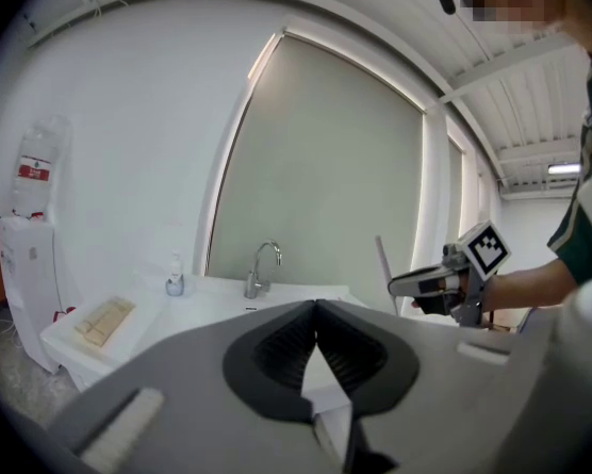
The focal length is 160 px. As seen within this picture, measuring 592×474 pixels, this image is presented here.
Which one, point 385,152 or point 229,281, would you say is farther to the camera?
point 385,152

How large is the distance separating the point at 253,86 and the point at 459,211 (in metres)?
2.503

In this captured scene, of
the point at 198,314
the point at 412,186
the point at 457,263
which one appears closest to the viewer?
the point at 457,263

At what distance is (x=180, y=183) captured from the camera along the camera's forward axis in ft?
1.838

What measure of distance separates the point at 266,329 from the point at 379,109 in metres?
1.547

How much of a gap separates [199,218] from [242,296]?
1.170 feet

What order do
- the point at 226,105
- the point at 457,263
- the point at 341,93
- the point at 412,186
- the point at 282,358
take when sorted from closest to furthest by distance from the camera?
the point at 282,358 < the point at 457,263 < the point at 226,105 < the point at 341,93 < the point at 412,186

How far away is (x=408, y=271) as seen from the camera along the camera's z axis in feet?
3.970

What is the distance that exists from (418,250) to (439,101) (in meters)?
1.611

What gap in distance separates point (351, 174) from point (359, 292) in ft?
2.664

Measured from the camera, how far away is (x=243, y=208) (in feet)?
2.606

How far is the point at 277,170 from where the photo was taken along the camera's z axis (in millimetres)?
818

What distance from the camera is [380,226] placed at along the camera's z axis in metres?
1.055

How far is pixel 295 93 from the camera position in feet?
2.577

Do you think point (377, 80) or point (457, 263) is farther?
point (377, 80)

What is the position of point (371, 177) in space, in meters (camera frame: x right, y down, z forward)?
(0.517, -0.411, 0.990)

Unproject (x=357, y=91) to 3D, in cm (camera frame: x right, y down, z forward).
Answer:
(44.9, -111.3, 88.8)

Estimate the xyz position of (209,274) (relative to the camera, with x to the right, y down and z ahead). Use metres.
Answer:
(-0.447, 0.195, 0.778)

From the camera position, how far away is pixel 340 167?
916mm

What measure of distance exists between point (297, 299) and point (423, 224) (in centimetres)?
125.4

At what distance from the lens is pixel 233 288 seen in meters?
0.641

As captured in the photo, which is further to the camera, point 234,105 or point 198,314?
point 234,105

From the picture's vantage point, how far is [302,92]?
0.795 metres
